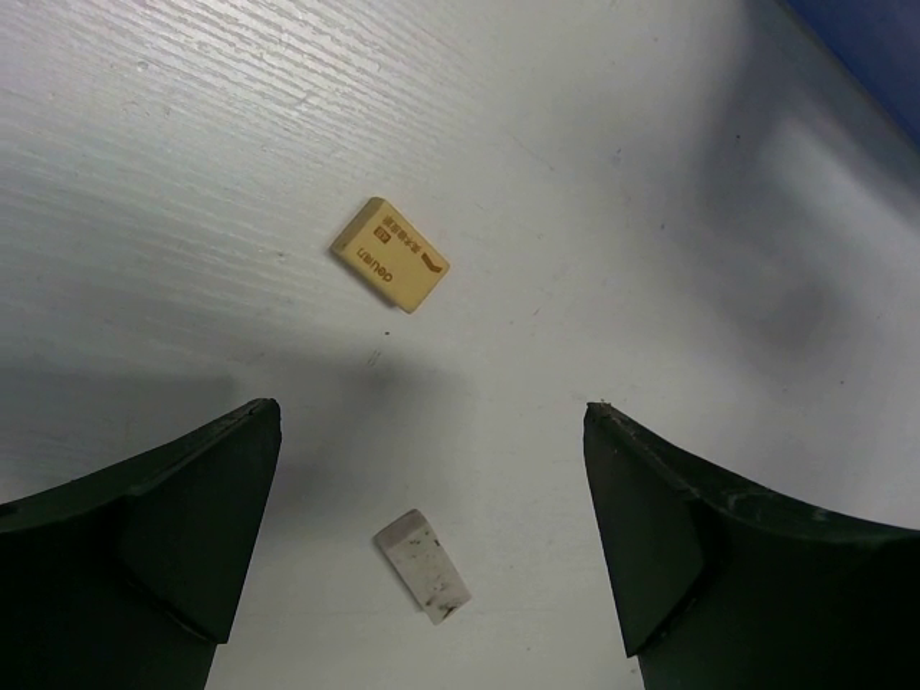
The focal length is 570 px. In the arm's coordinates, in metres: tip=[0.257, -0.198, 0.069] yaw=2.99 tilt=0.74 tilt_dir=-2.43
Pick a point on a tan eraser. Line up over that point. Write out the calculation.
Tan eraser: pixel (378, 243)
Where the gripper would land: (351, 349)
Gap right in the image ≈ 0.007 m
Gap up in the image ≈ 0.038 m
Image right, in the arm's axes = (cos(yaw), sin(yaw)) = (cos(2.99), sin(2.99)) = (-0.989, 0.151)
Image up, in the arm's axes = (-sin(yaw), cos(yaw)) = (-0.151, -0.989)
Move = gap right × image right + gap up × image up = 0.007 × (-0.989, 0.151) + 0.038 × (-0.151, -0.989) = (-0.013, -0.037) m
New position = tip + move = (0.257, -0.198) + (-0.013, -0.037) = (0.244, -0.235) m
Distance to move = √((-0.013)² + (-0.037)²) = 0.039 m
Lined up already (within 0.02 m)? 0.039 ≥ 0.02, so no
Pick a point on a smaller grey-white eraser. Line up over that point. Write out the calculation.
Smaller grey-white eraser: pixel (410, 545)
Where the gripper would land: (351, 349)
Gap right in the image ≈ 0.016 m
Gap up in the image ≈ -0.083 m
Image right, in the arm's axes = (cos(yaw), sin(yaw)) = (cos(2.99), sin(2.99)) = (-0.989, 0.151)
Image up, in the arm's axes = (-sin(yaw), cos(yaw)) = (-0.151, -0.989)
Move = gap right × image right + gap up × image up = 0.016 × (-0.989, 0.151) + (-0.083) × (-0.151, -0.989) = (-0.003, 0.085) m
New position = tip + move = (0.257, -0.198) + (-0.003, 0.085) = (0.254, -0.113) m
Distance to move = √((-0.003)² + 0.085²) = 0.085 m
Lined up already (within 0.02 m)? 0.085 ≥ 0.02, so no
